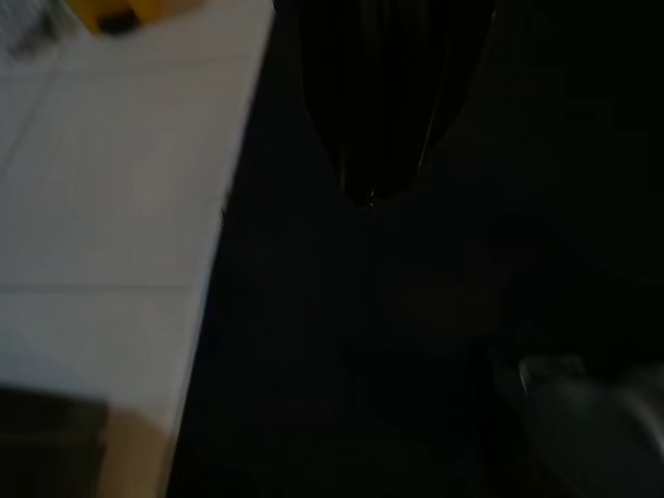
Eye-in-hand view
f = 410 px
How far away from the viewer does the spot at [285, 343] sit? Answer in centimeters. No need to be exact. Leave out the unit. 46
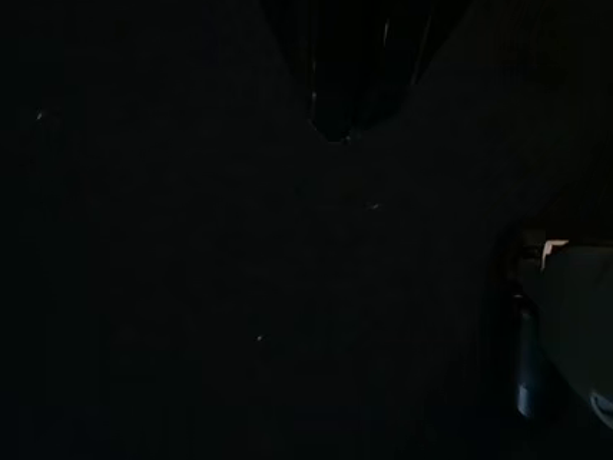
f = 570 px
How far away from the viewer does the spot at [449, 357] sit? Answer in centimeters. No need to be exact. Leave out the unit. 44
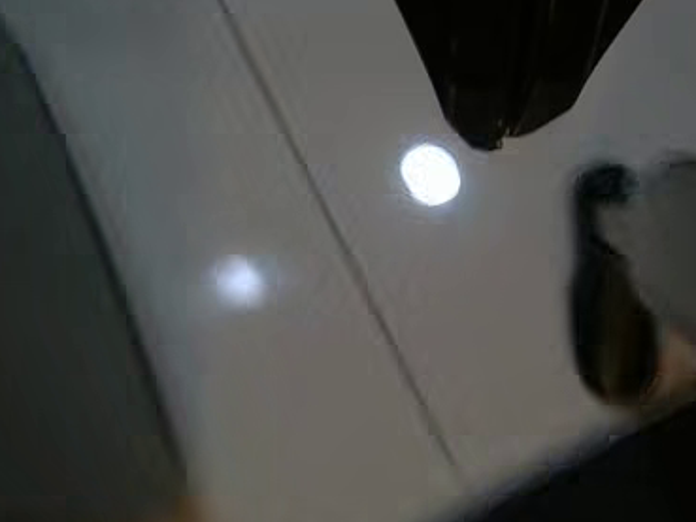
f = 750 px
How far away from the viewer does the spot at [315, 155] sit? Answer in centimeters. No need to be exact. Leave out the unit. 64
